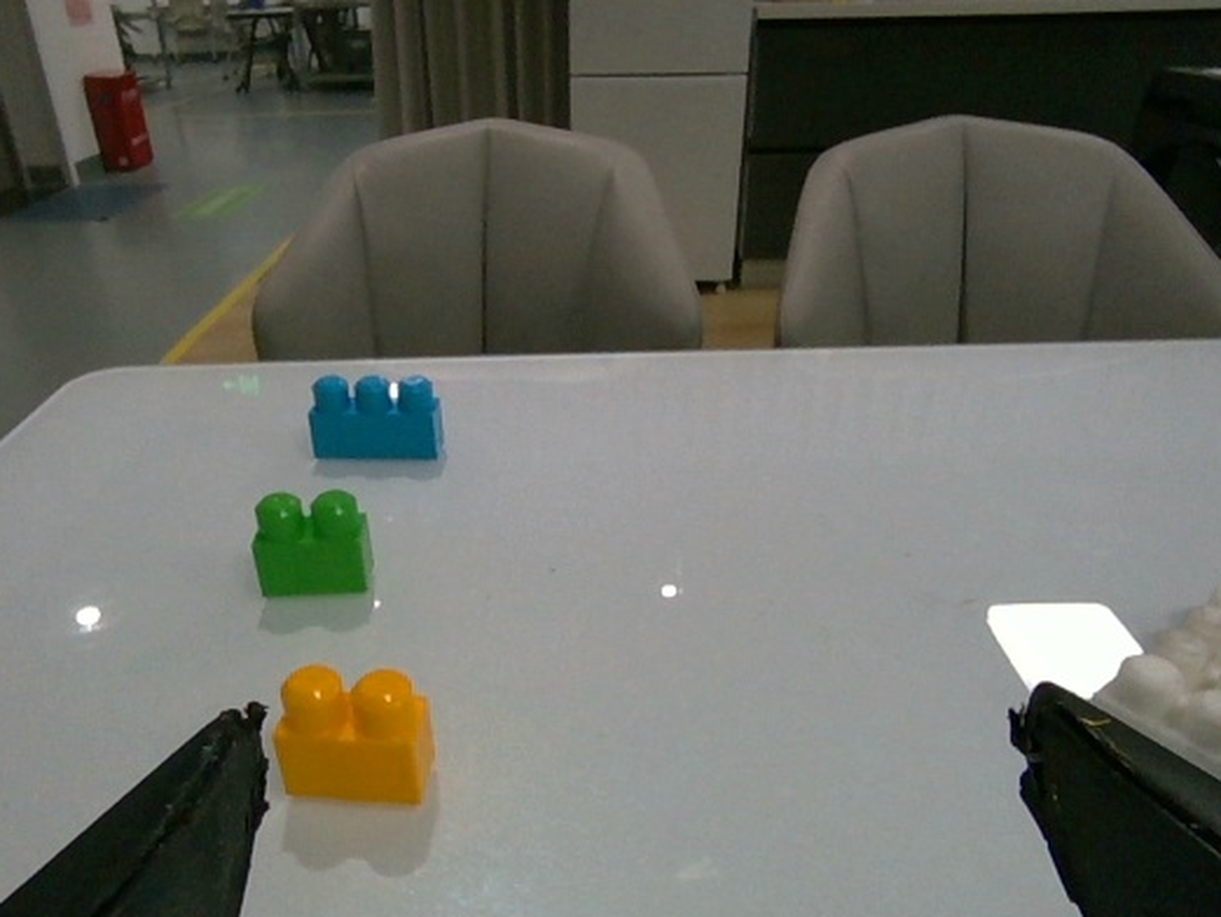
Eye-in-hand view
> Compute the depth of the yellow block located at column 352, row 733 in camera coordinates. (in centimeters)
39.8 cm.
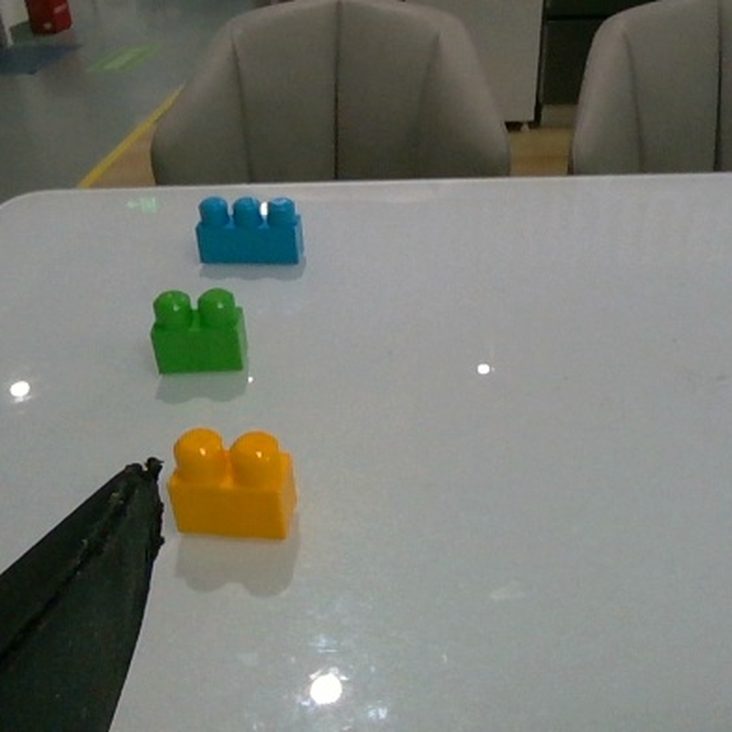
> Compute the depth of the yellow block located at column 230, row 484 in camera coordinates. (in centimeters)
39.8 cm.
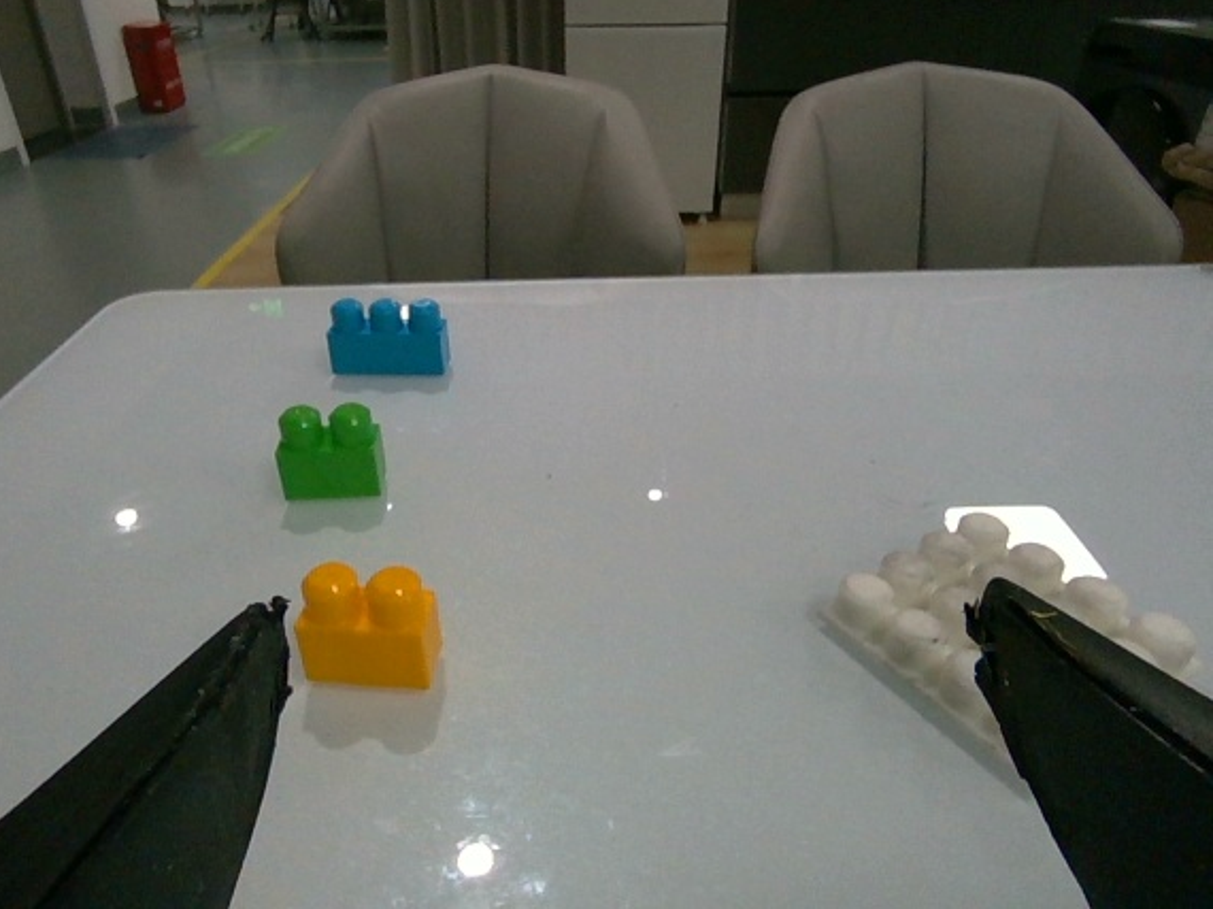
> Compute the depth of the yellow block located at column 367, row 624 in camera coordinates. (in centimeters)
39.8 cm.
